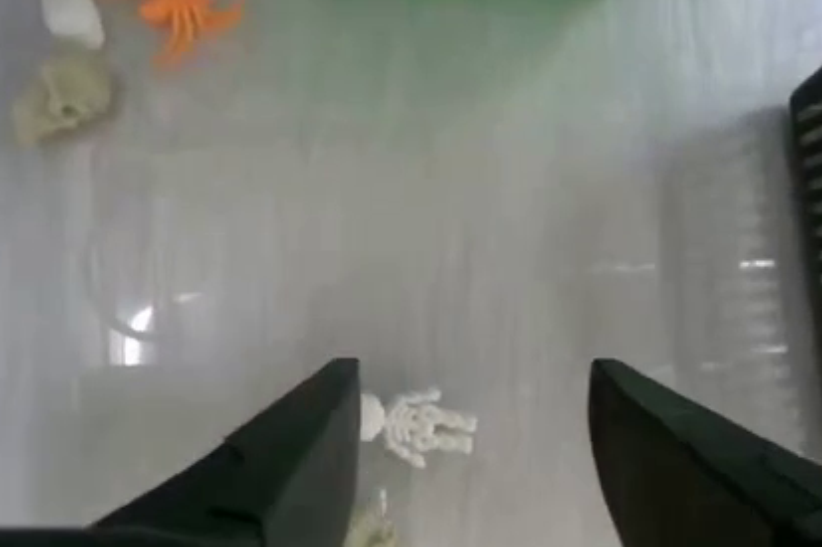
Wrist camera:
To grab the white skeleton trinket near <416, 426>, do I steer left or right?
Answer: left
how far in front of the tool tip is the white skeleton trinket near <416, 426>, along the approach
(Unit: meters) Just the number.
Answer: 0.043
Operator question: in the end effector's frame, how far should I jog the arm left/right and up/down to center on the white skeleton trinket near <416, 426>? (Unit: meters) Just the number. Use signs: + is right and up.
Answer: [-0.013, -0.033]
